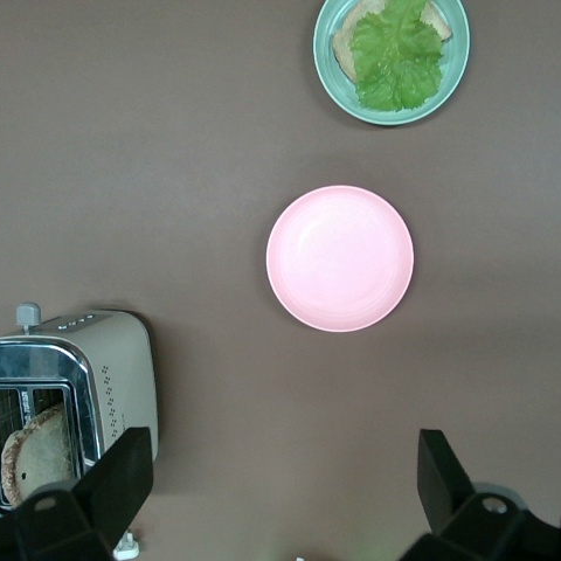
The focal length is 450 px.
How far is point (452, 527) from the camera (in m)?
0.101
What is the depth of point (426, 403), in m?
0.660
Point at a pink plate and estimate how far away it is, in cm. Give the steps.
Location: (341, 258)
Edges: (265, 259), (414, 259)
Size in the image = 414 − 265 = 149 px
Physical size ≈ 20.3 cm
Distance = focal length × physical size ÷ size in the image = 450 × 20.3 ÷ 149 = 61.3 cm
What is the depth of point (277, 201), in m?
0.632
